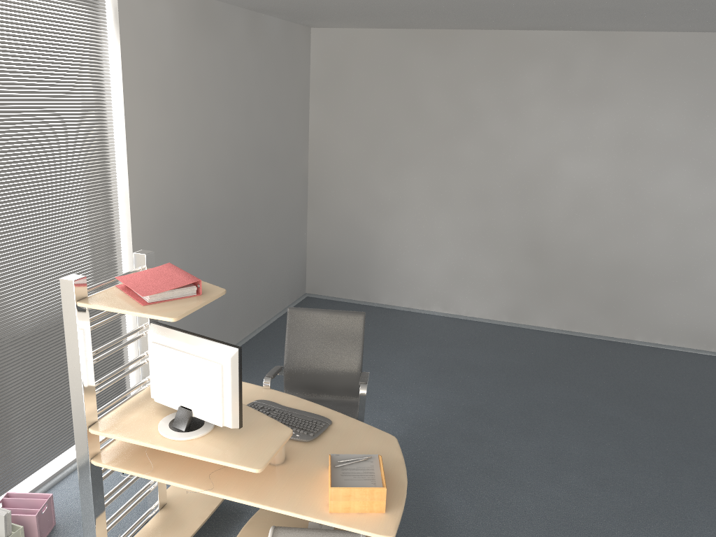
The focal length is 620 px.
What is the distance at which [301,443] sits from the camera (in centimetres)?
295

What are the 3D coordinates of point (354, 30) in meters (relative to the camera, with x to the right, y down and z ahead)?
(-0.03, -2.47, 6.44)

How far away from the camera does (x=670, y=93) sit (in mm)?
5700

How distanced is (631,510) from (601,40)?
13.7 feet

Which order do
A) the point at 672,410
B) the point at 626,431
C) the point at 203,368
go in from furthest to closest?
the point at 672,410 → the point at 626,431 → the point at 203,368

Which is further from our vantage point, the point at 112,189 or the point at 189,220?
the point at 189,220

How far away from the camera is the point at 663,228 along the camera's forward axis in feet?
19.7

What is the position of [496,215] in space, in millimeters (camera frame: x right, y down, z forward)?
(1446, -557, 6462)

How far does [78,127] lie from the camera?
12.1 ft

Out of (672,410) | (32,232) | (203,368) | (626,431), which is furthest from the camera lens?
(672,410)

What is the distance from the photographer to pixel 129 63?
12.9ft

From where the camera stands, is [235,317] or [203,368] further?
[235,317]

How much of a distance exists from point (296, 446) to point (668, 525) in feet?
7.56

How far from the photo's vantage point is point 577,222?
6.23 metres

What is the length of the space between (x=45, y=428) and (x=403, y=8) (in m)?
3.86

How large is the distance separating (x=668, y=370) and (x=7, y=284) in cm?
538

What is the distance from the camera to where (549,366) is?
5.71 m

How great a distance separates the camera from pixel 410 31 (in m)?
6.28

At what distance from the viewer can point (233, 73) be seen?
17.0 ft

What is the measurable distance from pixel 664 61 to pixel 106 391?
5454 millimetres

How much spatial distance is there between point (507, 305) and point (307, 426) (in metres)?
4.08

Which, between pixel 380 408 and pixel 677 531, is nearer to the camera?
pixel 677 531

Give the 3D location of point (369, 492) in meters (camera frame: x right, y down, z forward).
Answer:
(0.05, 0.89, 2.46)
